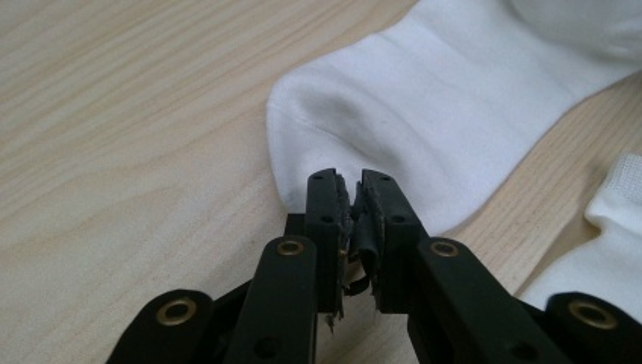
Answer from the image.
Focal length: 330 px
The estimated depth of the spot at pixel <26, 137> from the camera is 12.3 centimeters.
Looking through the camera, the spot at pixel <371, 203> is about 8.6 centimeters away.
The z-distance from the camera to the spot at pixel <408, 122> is 11.5 centimeters.
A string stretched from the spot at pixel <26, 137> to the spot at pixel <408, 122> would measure 14.1 centimeters.
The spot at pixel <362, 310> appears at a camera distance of 10.0 centimeters.
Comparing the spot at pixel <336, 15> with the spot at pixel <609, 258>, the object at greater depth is the spot at pixel <336, 15>.
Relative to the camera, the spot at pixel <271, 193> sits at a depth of 11.3 centimeters.
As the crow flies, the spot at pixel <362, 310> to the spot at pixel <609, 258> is 8.3 centimeters.
